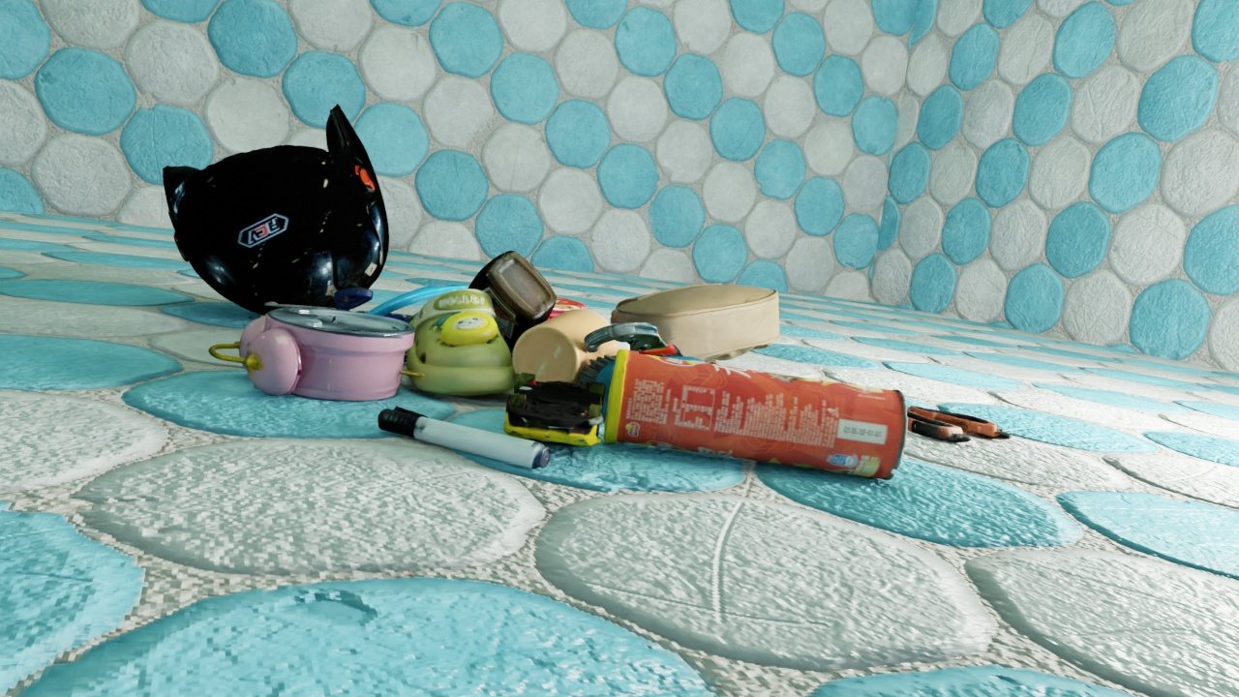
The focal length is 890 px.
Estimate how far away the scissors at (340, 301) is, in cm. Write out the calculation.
Edge pixels: (265, 304), (407, 317)
True size across the line of sight: about 15.8 cm
Size in pixels = sqrt((407 - 265)^2 + (317 - 304)^2) = 143 px
Distance = focal length * true size / size in pixels = 890 * 15.8 / 143 = 98.3 cm
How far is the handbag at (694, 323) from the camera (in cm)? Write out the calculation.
Edge pixels: (611, 322), (780, 322)
True size across the line of sight: about 20.8 cm
Size in pixels = 780 - 611 = 169 px
Distance = focal length * true size / size in pixels = 890 * 20.8 / 169 = 109.5 cm
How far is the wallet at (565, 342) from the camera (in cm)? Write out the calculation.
Edge pixels: (512, 349), (618, 345)
True size across the line of sight: about 11.8 cm
Size in pixels = sqrt((618 - 512)^2 + (349 - 345)^2) = 106 px
Distance = focal length * true size / size in pixels = 890 * 11.8 / 106 = 99.1 cm
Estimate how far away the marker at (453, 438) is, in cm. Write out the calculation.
Edge pixels: (378, 417), (549, 459)
True size across the line of sight: about 11.8 cm
Size in pixels = sqrt((549 - 378)^2 + (459 - 417)^2) = 176 px
Distance = focal length * true size / size in pixels = 890 * 11.8 / 176 = 59.7 cm
